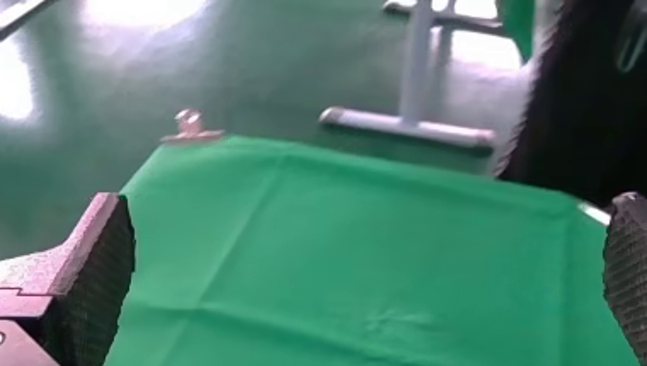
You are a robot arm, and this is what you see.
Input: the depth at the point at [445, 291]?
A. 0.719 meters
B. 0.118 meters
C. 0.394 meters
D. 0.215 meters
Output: A.
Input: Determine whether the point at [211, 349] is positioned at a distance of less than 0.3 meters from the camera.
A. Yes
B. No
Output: B.
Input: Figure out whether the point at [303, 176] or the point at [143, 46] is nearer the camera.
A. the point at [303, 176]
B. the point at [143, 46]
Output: A.
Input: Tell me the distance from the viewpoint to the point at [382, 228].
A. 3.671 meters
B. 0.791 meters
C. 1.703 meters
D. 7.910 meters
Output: B.
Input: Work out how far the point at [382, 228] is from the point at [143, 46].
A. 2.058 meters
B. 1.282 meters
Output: A.
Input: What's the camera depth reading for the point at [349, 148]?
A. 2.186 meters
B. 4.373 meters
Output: A.
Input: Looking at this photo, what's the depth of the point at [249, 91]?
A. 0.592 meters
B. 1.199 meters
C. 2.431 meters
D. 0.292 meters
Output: C.
